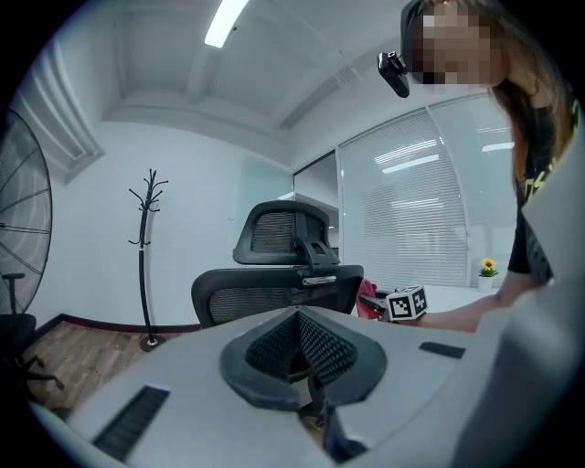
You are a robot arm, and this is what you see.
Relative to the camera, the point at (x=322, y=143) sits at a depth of 1.73 m.
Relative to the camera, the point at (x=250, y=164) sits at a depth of 1.83 m.
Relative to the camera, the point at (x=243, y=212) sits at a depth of 1.72 m.
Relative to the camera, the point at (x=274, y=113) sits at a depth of 2.01 m.
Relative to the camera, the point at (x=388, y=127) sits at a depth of 1.04 m.
